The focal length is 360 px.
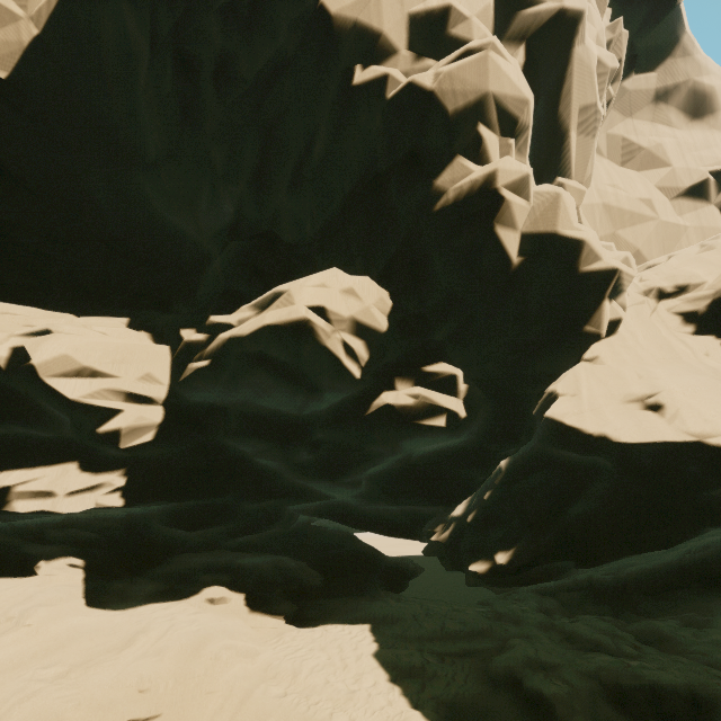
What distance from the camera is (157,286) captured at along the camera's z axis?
16.0 metres

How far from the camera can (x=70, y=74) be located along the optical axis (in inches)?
579

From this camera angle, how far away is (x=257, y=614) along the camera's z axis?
39.1 ft

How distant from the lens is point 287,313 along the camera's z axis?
9742 millimetres

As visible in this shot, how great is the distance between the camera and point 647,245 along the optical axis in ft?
61.0

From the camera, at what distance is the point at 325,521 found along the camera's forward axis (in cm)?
2777

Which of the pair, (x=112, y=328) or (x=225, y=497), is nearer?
(x=112, y=328)

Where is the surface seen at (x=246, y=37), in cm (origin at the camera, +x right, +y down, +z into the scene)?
(-415, -1172, 1309)

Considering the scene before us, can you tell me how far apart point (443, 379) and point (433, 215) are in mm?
5433

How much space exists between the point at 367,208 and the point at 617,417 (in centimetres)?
961

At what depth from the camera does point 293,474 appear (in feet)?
48.9

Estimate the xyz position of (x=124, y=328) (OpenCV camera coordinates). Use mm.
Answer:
(-8373, -1139, 12789)

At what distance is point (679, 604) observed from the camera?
41.7 ft

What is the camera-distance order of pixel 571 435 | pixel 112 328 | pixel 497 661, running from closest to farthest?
pixel 571 435 → pixel 497 661 → pixel 112 328

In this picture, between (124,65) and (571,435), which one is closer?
(571,435)

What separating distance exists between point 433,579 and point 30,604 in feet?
233

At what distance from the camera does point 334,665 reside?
9.95 m

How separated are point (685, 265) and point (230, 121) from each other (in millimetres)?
18653

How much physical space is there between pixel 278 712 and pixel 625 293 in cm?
1558

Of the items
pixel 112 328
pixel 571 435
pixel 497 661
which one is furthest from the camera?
pixel 112 328

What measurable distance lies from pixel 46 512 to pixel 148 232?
11671mm

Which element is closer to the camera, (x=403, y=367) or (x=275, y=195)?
(x=403, y=367)

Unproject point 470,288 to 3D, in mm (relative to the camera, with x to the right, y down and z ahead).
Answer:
(3737, -2434, 12266)
